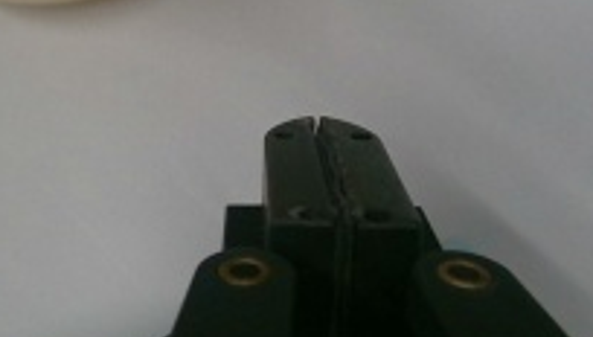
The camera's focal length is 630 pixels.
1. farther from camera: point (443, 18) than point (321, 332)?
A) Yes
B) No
A) Yes
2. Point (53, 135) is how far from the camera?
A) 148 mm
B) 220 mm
A) 148 mm
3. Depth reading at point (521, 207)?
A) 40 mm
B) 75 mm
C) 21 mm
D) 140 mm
D) 140 mm
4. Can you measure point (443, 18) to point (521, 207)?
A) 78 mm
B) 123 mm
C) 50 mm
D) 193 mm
C) 50 mm
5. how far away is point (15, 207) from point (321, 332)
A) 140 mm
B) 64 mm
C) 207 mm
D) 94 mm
D) 94 mm
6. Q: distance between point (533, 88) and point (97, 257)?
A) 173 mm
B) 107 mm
B) 107 mm
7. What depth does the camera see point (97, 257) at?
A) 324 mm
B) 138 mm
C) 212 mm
B) 138 mm
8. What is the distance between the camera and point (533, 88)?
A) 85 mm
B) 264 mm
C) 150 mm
C) 150 mm
